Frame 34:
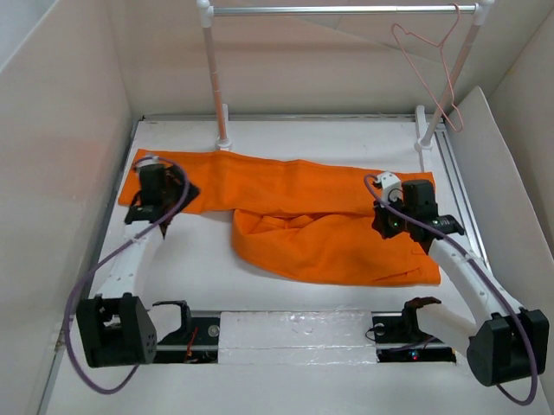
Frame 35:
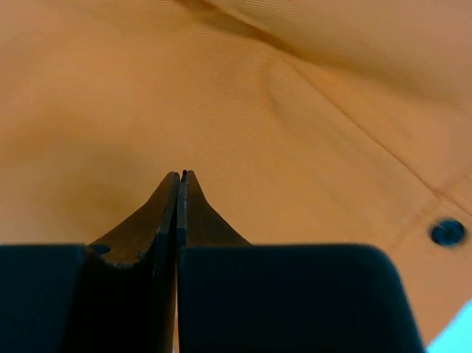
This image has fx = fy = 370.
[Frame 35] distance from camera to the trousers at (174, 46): 240 mm
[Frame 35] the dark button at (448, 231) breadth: 25 mm
